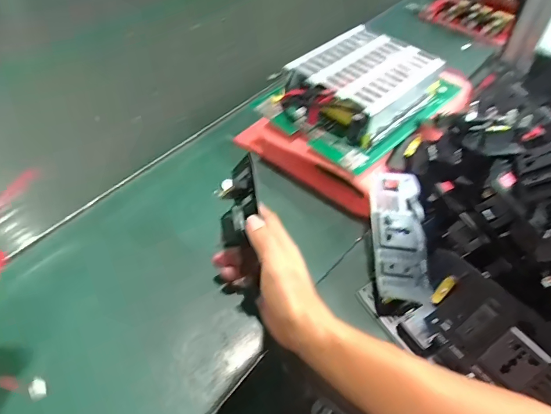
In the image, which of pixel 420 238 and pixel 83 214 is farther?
pixel 83 214

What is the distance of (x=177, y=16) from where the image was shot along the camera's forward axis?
2.597 ft

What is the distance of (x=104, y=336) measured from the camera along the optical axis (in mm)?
450

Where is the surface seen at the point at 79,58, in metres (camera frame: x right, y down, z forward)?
(-0.397, -0.301, 0.839)

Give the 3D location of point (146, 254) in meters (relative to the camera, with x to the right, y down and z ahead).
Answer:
(-0.149, 0.055, 0.478)

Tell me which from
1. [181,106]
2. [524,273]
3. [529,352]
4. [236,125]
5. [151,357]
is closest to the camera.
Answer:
[529,352]

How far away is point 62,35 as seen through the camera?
832 mm

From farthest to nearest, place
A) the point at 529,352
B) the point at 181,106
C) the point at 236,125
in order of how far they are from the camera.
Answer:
the point at 181,106 → the point at 236,125 → the point at 529,352

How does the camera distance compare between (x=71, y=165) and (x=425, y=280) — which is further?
(x=71, y=165)

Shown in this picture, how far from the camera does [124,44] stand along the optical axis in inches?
32.58

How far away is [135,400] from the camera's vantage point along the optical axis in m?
0.437

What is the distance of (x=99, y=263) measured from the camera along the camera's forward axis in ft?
1.537

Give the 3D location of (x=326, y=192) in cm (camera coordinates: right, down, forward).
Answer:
(6.5, -1.9, 52.5)

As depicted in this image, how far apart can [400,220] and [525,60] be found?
1.205 ft

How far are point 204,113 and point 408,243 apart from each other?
1.686 feet

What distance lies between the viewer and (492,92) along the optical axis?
2.163 ft

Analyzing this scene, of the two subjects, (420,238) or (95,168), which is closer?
(420,238)

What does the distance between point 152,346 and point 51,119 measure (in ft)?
2.002

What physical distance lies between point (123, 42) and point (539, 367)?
2.783ft

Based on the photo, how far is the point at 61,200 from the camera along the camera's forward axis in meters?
0.877

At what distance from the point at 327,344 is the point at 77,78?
772mm

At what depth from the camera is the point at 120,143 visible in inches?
34.12
